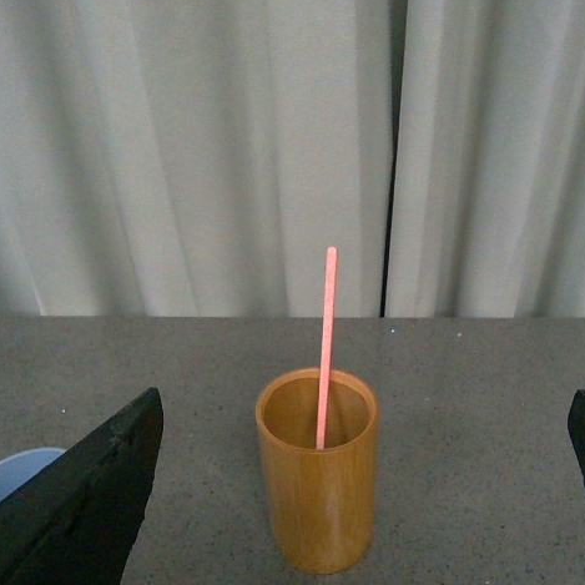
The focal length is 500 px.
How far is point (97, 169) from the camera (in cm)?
59.9
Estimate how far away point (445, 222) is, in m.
0.61
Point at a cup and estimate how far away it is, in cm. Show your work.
Position in the image: (321, 490)
Edge pixels: (263, 470), (374, 470)
Apparent size = 374 - 263 = 111 px
Actual size: about 7.2 cm
Depth = focal length * actual size / apparent size = 500 * 7.2 / 111 = 32.4 cm
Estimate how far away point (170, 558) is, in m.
0.37
